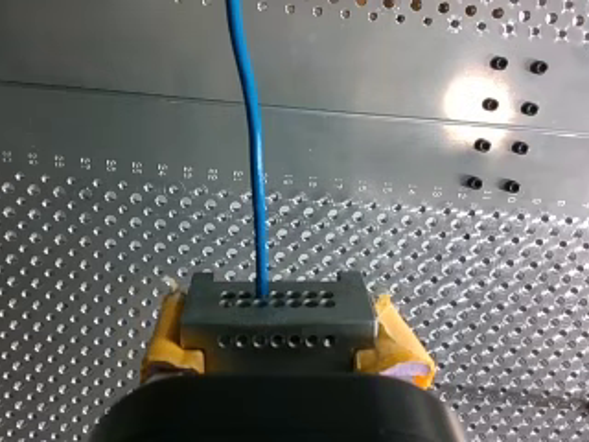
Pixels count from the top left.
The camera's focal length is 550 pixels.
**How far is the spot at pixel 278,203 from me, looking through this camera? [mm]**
447 millimeters

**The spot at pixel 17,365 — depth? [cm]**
48.0 centimeters

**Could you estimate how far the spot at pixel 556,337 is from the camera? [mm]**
493 millimeters

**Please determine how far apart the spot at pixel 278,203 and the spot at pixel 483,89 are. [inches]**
7.0 inches

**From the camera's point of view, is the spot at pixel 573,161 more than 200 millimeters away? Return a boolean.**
True

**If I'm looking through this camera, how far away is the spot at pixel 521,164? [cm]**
44.8 centimeters

